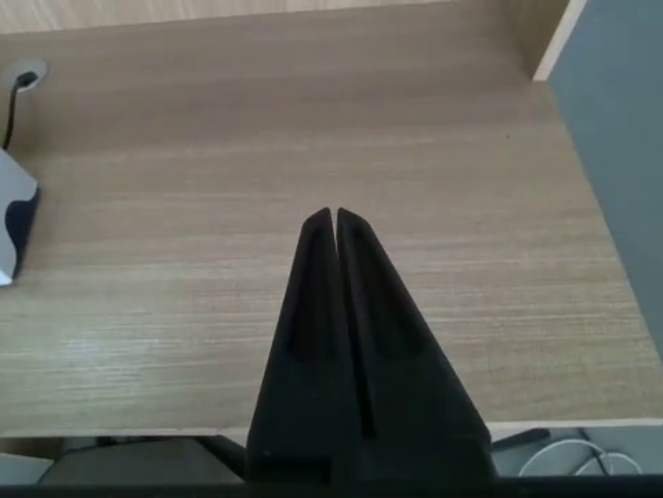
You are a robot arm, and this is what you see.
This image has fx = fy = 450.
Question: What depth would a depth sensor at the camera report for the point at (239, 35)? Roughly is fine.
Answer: Approximately 518 mm.

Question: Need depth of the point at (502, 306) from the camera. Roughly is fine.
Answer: The point at (502, 306) sits about 363 mm away.

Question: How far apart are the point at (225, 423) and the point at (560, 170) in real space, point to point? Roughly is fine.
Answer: The distance is about 365 mm.

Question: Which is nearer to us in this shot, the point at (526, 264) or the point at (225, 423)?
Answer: It looks like the point at (225, 423) is nearer.

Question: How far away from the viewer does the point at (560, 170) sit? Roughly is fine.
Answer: 427 mm from the camera.

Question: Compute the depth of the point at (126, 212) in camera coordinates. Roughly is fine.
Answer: Its depth is about 391 mm.

